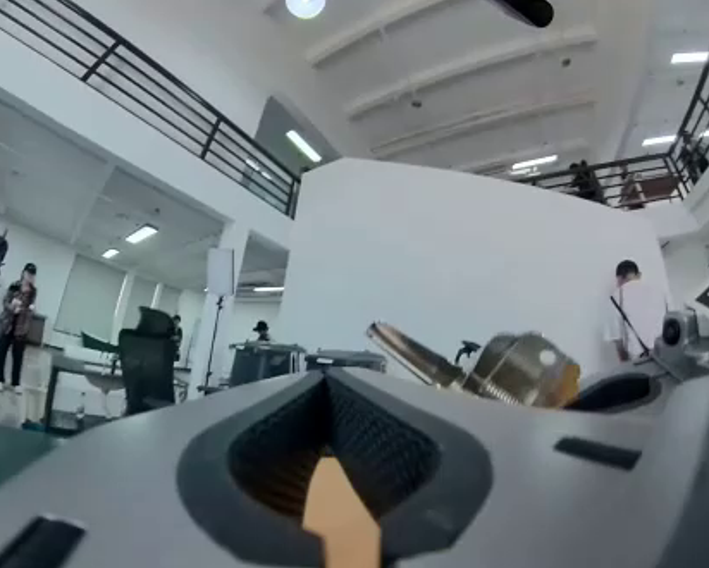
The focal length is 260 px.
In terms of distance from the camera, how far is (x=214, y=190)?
2.600 metres

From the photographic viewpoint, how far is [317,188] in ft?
12.040

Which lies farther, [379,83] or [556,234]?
[379,83]

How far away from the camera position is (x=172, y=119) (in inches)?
86.87

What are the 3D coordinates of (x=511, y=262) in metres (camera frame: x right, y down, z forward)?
(1.471, -0.163, 2.256)

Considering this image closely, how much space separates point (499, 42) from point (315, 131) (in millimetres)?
4067

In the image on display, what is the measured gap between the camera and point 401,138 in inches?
224.65

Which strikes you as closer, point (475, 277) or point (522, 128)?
point (475, 277)

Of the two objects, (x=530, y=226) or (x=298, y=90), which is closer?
(x=530, y=226)

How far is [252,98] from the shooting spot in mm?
3215

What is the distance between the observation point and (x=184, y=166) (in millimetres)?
2244

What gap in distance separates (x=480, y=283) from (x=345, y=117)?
4.879 m

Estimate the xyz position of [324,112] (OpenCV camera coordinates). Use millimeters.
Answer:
(-573, -3499, 4564)

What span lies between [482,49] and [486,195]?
379.5cm

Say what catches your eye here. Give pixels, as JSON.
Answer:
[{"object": "clip", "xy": [513, 367]}]

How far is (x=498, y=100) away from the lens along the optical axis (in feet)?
14.846

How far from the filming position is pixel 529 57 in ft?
11.232

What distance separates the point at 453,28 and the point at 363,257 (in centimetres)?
453.5
